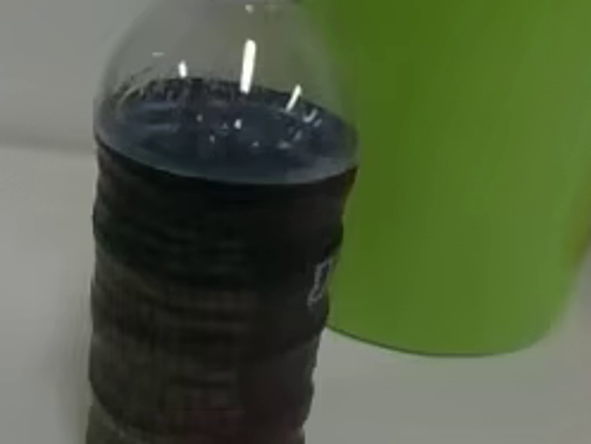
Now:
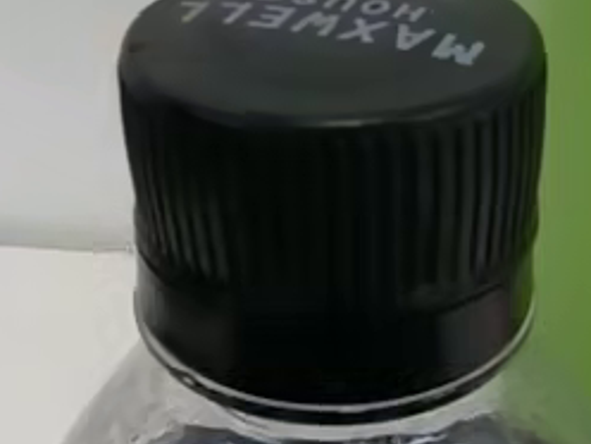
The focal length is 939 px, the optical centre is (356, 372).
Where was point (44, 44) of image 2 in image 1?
out of view
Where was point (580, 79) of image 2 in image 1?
out of view
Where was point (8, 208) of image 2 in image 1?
out of view
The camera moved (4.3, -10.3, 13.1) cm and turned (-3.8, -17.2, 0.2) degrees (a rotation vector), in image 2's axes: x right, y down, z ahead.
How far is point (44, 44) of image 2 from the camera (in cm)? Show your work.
Same point in image 1: out of view, so can't triangulate
Estimated depth ≈ 33.6 cm
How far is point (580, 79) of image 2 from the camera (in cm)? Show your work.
Same point in image 1: out of view, so can't triangulate
Estimated depth ≈ 17.8 cm
